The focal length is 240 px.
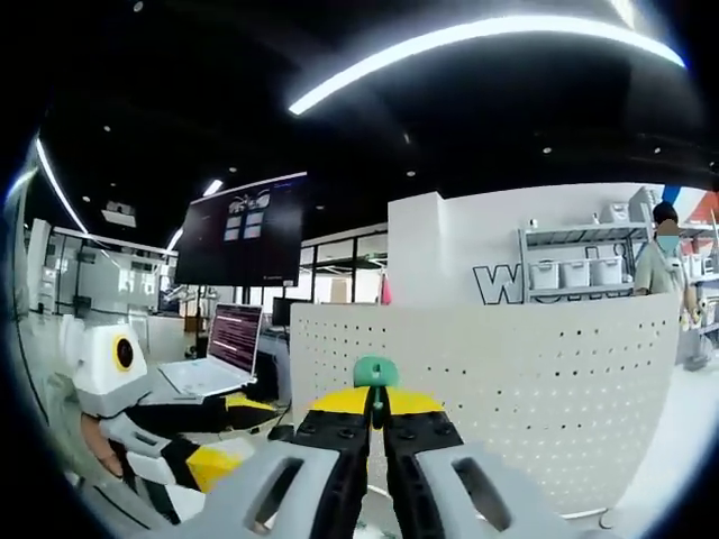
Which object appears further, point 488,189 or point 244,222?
point 488,189

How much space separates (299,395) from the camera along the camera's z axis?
45.9 centimetres

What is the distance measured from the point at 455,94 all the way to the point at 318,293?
4109 millimetres

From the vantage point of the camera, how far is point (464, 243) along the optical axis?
2706 millimetres

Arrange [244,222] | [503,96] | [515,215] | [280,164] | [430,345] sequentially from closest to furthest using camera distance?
1. [430,345]
2. [244,222]
3. [503,96]
4. [515,215]
5. [280,164]

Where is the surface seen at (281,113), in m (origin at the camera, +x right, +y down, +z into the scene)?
(-0.860, -1.548, 1.758)

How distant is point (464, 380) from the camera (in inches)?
10.98

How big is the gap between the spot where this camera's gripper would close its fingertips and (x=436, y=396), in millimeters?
219

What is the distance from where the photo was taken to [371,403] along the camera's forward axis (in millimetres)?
97

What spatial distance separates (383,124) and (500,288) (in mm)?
2138

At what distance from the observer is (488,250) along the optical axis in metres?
2.523

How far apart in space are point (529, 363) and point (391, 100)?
2.239m

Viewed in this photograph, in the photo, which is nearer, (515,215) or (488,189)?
(515,215)

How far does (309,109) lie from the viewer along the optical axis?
142.0cm

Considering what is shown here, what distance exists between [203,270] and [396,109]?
2066 mm

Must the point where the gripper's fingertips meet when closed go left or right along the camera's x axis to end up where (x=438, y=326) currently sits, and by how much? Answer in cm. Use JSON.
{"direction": "right", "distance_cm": 8.0}

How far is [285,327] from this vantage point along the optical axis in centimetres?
272.8

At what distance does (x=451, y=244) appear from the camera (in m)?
2.816

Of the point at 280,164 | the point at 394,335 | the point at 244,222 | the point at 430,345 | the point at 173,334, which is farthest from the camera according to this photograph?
the point at 173,334

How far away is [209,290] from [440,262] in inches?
160.66

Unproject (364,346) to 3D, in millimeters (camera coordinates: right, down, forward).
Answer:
(-12, 114, 376)

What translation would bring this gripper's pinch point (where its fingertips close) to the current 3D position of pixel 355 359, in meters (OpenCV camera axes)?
(-0.039, 0.085, 0.255)

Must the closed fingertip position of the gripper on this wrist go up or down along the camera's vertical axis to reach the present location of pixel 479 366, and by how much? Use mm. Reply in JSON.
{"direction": "down", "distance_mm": 62}

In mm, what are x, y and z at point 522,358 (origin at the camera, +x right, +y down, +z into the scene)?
(187, 102, 240)

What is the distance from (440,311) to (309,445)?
28.0 cm

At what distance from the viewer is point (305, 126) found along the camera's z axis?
198.6 centimetres

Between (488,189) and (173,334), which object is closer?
(488,189)
